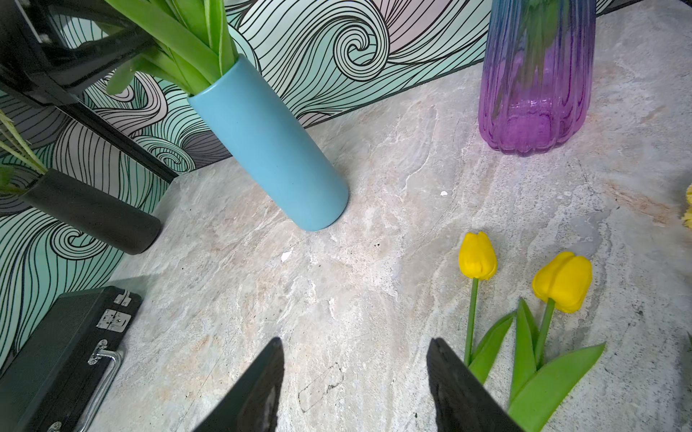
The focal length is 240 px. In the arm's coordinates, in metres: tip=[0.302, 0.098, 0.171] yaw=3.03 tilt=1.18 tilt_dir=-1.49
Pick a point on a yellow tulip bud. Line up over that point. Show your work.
Yellow tulip bud: at (563, 279)
Spot straight below the gripper: (433, 392)
Error right in the image ≈ 0.120 m
Error up in the image ≈ 0.063 m
Image right, in the arm's axes = (cos(yaw), sin(yaw)) = (cos(3.03), sin(3.03)) = (-0.994, 0.111)
Image up, in the arm's axes = (-sin(yaw), cos(yaw)) = (-0.111, -0.994)
Move = error right * image right + error up * image up = 0.120 * (-0.994, 0.111) + 0.063 * (-0.111, -0.994) = (-0.126, -0.049) m
New position = tip + move = (0.302, 0.098) + (-0.126, -0.049) = (0.176, 0.049) m
Length of the move = sqrt((-0.126)^2 + (-0.049)^2) = 0.135 m
Already lined up (within 0.02 m)? 0.135 >= 0.02, so no
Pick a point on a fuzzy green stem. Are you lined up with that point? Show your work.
Fuzzy green stem: at (474, 285)
Spot straight below the gripper: (433, 392)
Error right in the image ≈ 0.057 m
Error up in the image ≈ 0.076 m
Image right, in the arm's axes = (cos(yaw), sin(yaw)) = (cos(3.03), sin(3.03)) = (-0.994, 0.111)
Image up, in the arm's axes = (-sin(yaw), cos(yaw)) = (-0.111, -0.994)
Move = error right * image right + error up * image up = 0.057 * (-0.994, 0.111) + 0.076 * (-0.111, -0.994) = (-0.065, -0.069) m
New position = tip + move = (0.302, 0.098) + (-0.065, -0.069) = (0.237, 0.029) m
Length of the move = sqrt((-0.065)^2 + (-0.069)^2) = 0.095 m
Lined up (within 0.02 m)? 0.095 >= 0.02, so no
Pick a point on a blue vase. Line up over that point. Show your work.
Blue vase: at (239, 107)
Spot straight below the gripper: (433, 392)
Error right in the image ≈ -0.113 m
Error up in the image ≈ 0.208 m
Image right, in the arm's axes = (cos(yaw), sin(yaw)) = (cos(3.03), sin(3.03)) = (-0.994, 0.111)
Image up, in the arm's axes = (-sin(yaw), cos(yaw)) = (-0.111, -0.994)
Move = error right * image right + error up * image up = -0.113 * (-0.994, 0.111) + 0.208 * (-0.111, -0.994) = (0.089, -0.219) m
New position = tip + move = (0.302, 0.098) + (0.089, -0.219) = (0.391, -0.121) m
Length of the move = sqrt(0.089^2 + (-0.219)^2) = 0.236 m
Already lined up (within 0.02 m)? 0.236 >= 0.02, so no
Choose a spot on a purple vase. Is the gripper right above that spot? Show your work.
Purple vase: at (541, 35)
Spot straight below the gripper: (433, 392)
Error right in the image ≈ 0.161 m
Error up in the image ≈ 0.226 m
Image right, in the arm's axes = (cos(yaw), sin(yaw)) = (cos(3.03), sin(3.03)) = (-0.994, 0.111)
Image up, in the arm's axes = (-sin(yaw), cos(yaw)) = (-0.111, -0.994)
Move = error right * image right + error up * image up = 0.161 * (-0.994, 0.111) + 0.226 * (-0.111, -0.994) = (-0.185, -0.207) m
New position = tip + move = (0.302, 0.098) + (-0.185, -0.207) = (0.117, -0.109) m
Length of the move = sqrt((-0.185)^2 + (-0.207)^2) = 0.278 m
Lined up (within 0.02 m)? 0.278 >= 0.02, so no
